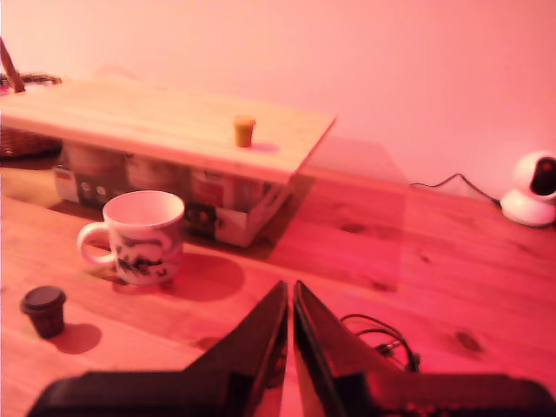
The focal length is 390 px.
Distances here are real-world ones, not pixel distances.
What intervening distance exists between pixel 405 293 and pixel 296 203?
0.252m

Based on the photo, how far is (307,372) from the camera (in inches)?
3.87

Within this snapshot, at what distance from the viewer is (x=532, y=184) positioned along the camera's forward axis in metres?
0.653

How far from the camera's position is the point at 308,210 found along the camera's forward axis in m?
0.657

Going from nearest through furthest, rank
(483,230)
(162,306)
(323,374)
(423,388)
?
(423,388) → (323,374) → (162,306) → (483,230)

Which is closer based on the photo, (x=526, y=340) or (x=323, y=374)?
(x=323, y=374)

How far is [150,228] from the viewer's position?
0.416m

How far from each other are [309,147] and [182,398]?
458 millimetres

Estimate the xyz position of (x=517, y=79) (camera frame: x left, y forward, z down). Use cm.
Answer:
(-37.6, 63.8, -20.8)

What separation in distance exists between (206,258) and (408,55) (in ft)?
1.544

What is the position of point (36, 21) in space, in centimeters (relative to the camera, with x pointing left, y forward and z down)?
(51.1, 82.0, -38.9)

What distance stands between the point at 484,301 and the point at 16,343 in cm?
51.2

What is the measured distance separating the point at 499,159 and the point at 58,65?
0.908 meters

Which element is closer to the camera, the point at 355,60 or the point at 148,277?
the point at 148,277

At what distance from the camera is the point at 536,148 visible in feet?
2.236

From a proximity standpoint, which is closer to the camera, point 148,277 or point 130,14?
point 148,277

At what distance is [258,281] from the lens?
0.483 meters

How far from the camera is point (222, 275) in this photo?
48.7cm

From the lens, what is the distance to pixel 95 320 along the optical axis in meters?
0.407

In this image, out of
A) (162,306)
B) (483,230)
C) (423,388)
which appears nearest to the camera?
(423,388)

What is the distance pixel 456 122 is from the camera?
0.693 meters

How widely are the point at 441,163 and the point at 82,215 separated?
614 millimetres

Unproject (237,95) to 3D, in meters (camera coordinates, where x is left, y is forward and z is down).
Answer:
(0.089, 0.775, -0.221)
